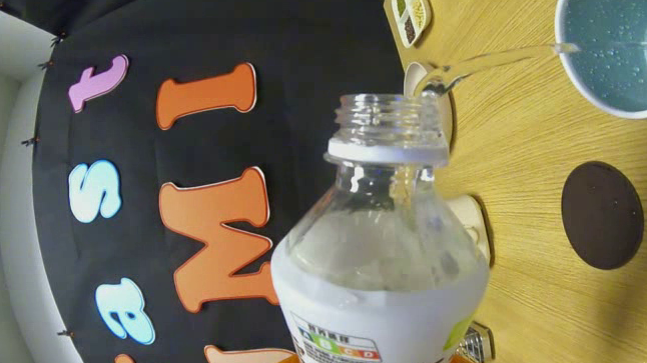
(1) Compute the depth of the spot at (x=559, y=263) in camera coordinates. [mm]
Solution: About 262 mm
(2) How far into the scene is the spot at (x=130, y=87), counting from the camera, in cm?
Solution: About 81 cm
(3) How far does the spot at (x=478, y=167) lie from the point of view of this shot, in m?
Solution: About 0.42 m
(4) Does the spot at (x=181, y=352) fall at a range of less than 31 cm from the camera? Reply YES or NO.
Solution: NO
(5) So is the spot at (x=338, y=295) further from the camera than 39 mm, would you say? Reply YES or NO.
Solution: YES
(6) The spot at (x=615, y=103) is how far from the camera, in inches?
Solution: About 4 in
